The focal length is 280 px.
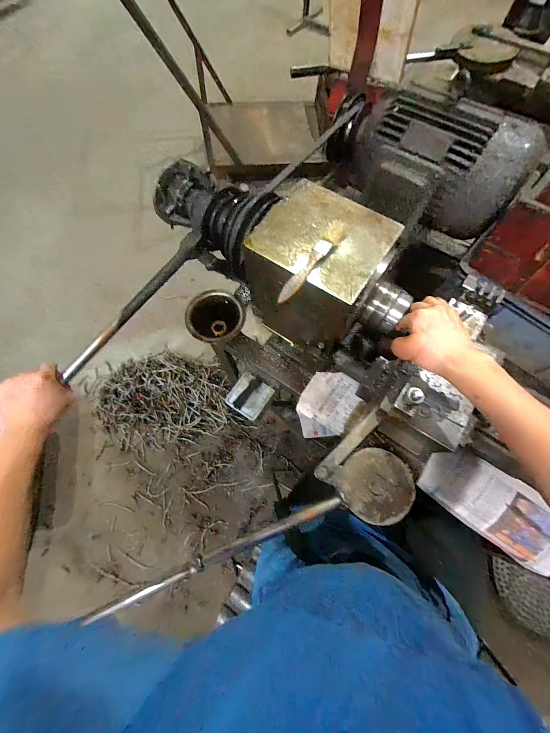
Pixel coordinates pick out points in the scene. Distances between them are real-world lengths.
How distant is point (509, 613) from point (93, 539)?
1.67 meters

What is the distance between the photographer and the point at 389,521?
0.38 metres

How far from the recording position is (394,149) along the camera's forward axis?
0.52 m

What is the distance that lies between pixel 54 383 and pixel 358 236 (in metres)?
0.50

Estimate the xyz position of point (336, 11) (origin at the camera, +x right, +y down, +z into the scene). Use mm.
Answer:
(137, -799, 619)

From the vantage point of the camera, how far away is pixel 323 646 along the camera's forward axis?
32.6cm

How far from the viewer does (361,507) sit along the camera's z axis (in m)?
0.39

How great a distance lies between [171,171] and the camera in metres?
0.47

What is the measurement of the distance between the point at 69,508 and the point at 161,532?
422mm

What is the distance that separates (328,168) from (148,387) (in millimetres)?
1064

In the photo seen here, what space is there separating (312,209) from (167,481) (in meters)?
1.25

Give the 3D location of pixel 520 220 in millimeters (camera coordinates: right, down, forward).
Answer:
(424, -253, 475)

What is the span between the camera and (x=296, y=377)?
2.099 ft

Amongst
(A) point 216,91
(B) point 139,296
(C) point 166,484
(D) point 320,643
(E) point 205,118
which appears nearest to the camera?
(D) point 320,643

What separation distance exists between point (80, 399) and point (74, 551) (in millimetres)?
649

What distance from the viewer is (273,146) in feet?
5.73

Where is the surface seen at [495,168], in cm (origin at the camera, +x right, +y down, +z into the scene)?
(37.9, -33.9, 47.2)

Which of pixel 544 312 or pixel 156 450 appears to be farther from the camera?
pixel 156 450

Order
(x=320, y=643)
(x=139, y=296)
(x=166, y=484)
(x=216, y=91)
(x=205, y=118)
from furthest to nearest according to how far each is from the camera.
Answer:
(x=216, y=91) → (x=205, y=118) → (x=166, y=484) → (x=139, y=296) → (x=320, y=643)

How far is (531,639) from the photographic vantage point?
97.1 centimetres

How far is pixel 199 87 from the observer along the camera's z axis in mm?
1665

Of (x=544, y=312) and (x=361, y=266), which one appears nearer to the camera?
(x=361, y=266)

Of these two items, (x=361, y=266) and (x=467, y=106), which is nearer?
(x=361, y=266)
